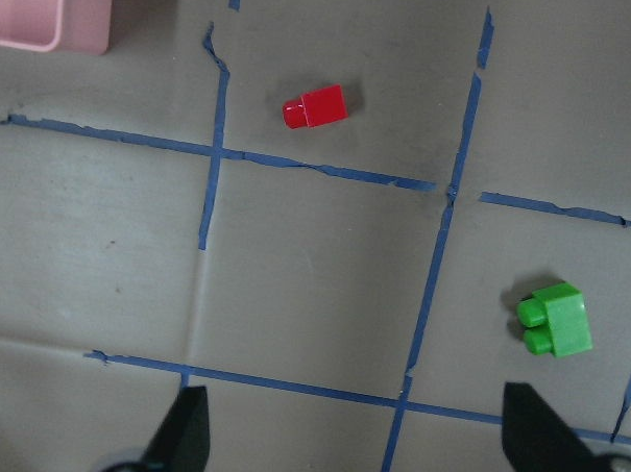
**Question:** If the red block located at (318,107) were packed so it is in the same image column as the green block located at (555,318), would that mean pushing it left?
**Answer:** no

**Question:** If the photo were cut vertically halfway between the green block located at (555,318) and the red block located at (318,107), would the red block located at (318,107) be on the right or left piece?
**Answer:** left

